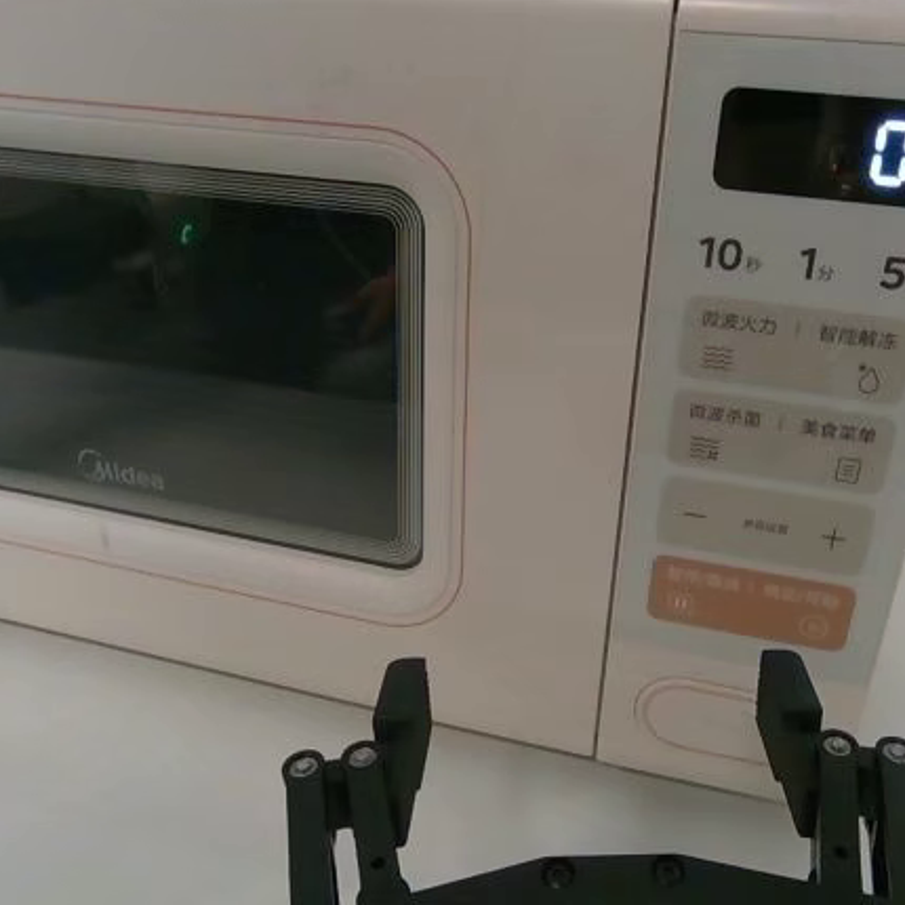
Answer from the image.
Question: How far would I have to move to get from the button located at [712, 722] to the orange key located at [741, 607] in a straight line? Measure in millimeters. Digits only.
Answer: 46

